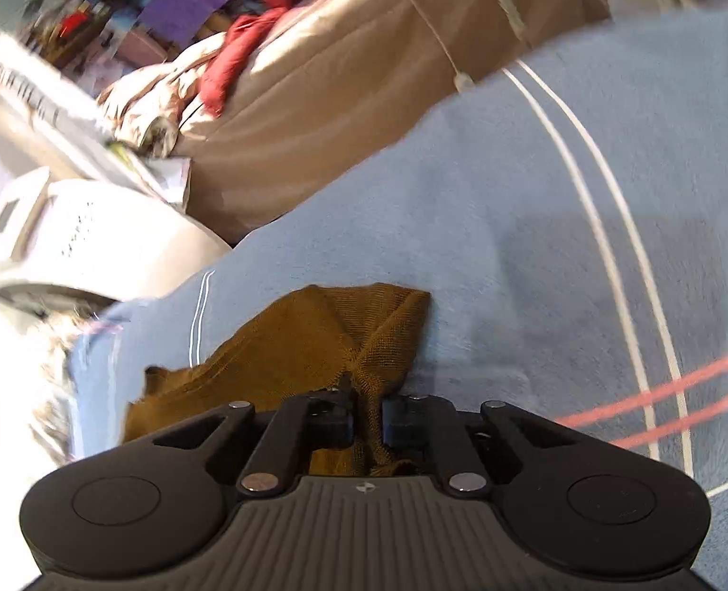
From the camera's viewpoint, is point column 578, row 317 closer in than point column 404, row 367? Write 1 for yes and 0 for no.
Answer:
1
In three-dimensional space, how far apart are point column 320, row 230 and point column 578, row 317, in inches?
Answer:
6 inches
I want to know how far point column 165, row 443 is from point column 624, row 52. (in inches)
Answer:
10 inches
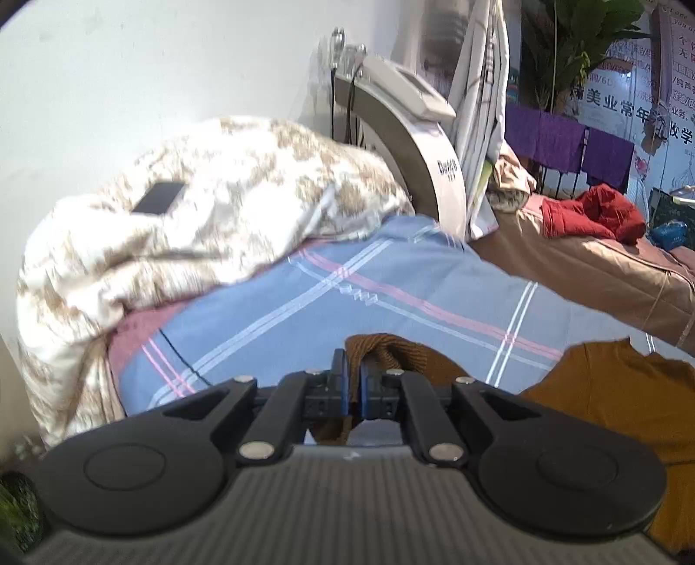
From the camera's viewpoint, is point column 577, row 45 closer in than point column 210, row 177? Write 1 for yes and 0 for no.
Answer:
0
In three-dimensional space, how far apart are point column 130, row 347 and point column 608, row 166, in inches?
Answer:
92 inches
I want to know how far point column 294, row 101 is from point column 552, row 272. (in inches)
Answer:
46 inches
